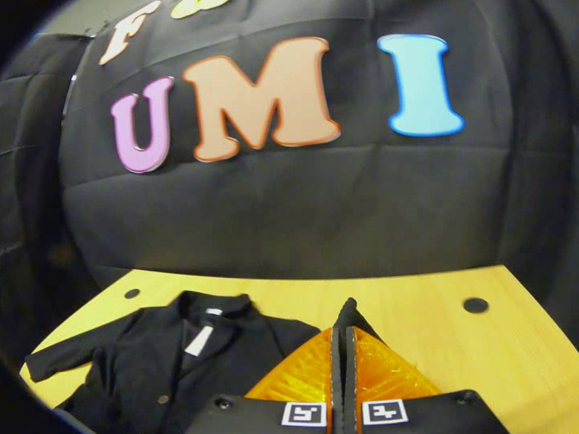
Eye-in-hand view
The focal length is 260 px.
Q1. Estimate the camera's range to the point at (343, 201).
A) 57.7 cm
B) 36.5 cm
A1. A)

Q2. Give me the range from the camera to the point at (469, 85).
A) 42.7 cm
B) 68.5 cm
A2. A)

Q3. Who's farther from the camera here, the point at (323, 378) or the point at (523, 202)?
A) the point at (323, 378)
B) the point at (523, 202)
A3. B)

